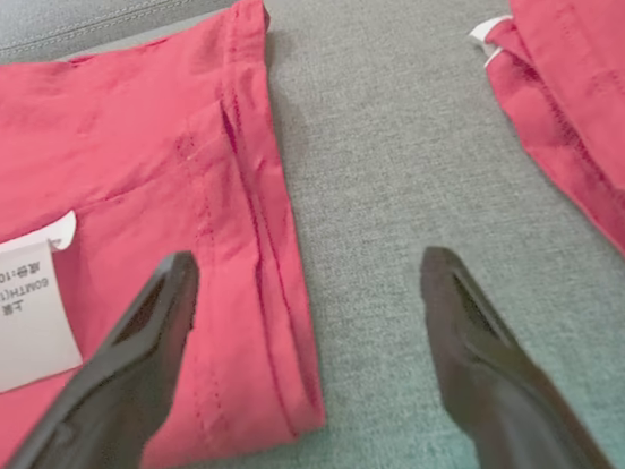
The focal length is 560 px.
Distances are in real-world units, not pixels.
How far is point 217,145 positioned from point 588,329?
110 millimetres

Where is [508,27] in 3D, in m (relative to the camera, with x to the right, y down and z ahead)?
(0.070, -0.074, 0.197)

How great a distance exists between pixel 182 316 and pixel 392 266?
7.2 cm

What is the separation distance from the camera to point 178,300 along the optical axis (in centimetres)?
9.3

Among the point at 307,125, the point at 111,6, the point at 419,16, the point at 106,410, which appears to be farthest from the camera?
the point at 111,6

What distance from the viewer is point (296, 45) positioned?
25.0 centimetres

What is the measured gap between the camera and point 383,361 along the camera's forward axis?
13.3 cm

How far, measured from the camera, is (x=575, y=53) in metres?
0.169

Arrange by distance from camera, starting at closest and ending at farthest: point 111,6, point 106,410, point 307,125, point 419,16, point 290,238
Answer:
point 106,410 < point 290,238 < point 307,125 < point 419,16 < point 111,6

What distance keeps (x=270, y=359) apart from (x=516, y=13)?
0.484 ft

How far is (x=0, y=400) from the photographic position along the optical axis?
13.6 centimetres

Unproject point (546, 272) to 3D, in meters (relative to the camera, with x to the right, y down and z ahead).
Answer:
(0.058, 0.009, 0.139)

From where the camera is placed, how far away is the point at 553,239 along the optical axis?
145mm

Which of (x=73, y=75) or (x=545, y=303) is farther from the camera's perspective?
(x=73, y=75)

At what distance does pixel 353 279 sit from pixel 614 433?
0.068 m

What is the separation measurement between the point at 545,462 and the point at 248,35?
0.206m

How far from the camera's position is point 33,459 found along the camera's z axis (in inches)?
2.55

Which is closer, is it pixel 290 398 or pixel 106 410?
pixel 106 410

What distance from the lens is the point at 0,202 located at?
0.656 feet

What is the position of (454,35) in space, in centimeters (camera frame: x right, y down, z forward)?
(5.8, -8.1, 22.6)

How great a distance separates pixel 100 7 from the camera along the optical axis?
0.472 meters

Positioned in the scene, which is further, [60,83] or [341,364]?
[60,83]

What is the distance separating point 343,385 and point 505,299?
0.147ft
